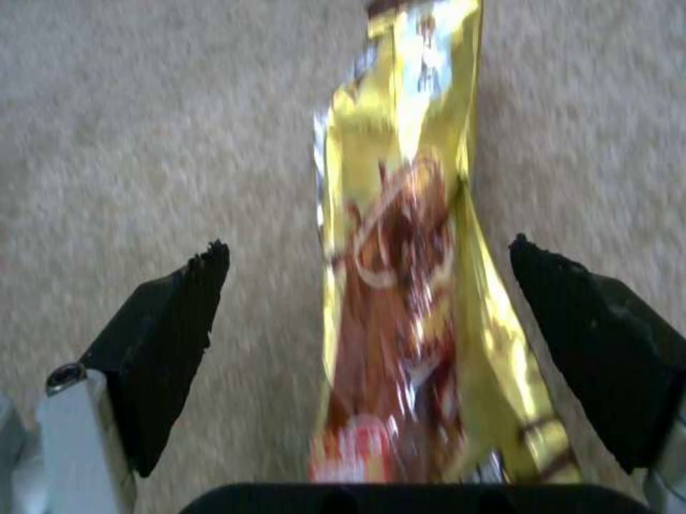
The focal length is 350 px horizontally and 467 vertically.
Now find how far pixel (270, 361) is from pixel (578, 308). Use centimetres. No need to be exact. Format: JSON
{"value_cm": 10}
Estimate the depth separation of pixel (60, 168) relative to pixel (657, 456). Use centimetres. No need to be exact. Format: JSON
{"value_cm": 13}
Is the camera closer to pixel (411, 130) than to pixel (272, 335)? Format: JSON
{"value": true}
